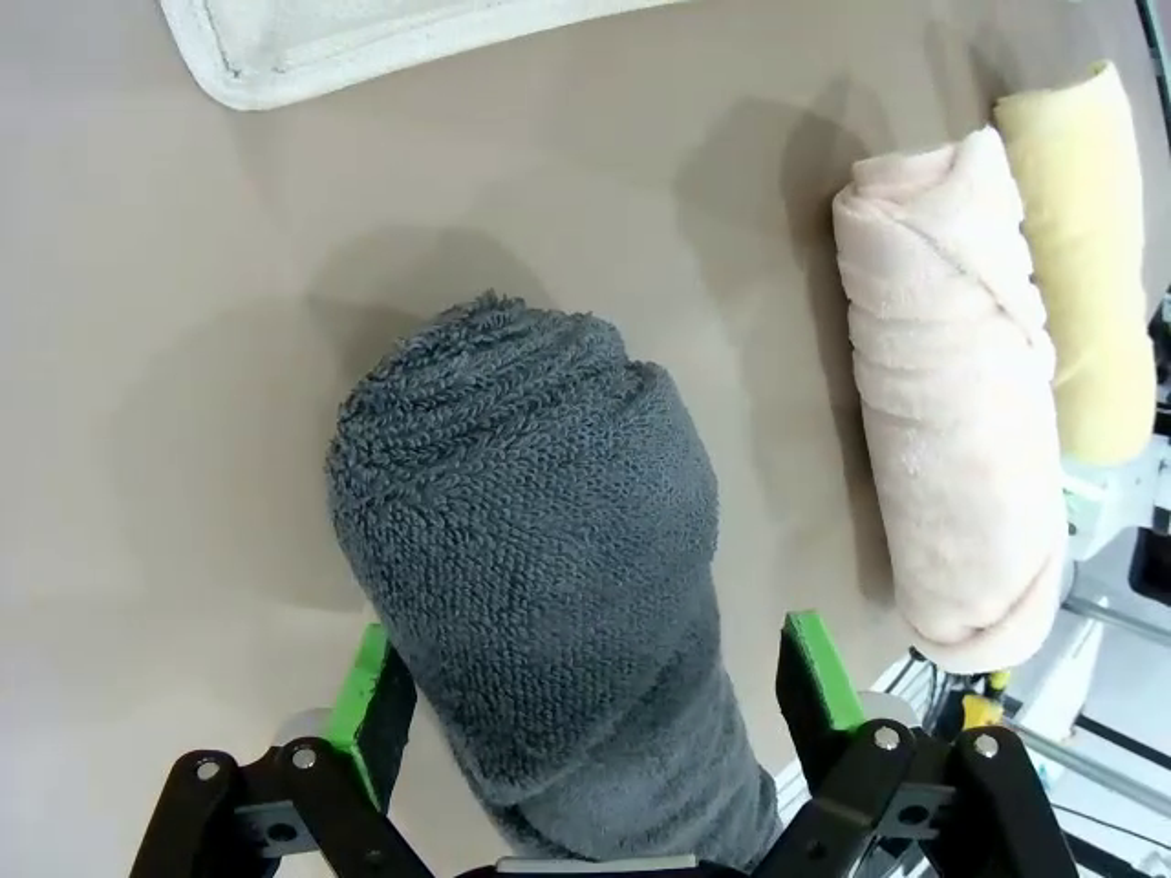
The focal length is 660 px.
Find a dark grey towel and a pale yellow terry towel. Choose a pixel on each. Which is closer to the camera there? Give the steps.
Dark grey towel: at (522, 483), depth ≈ 10.5 cm
Pale yellow terry towel: at (1067, 136), depth ≈ 22.8 cm
Comparison: 10.5 < 22.8
Closer to the camera: dark grey towel
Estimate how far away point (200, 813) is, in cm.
7.4
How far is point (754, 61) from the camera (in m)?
0.190
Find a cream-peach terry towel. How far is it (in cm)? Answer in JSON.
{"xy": [954, 348], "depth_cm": 18.5}
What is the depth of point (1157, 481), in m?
0.534
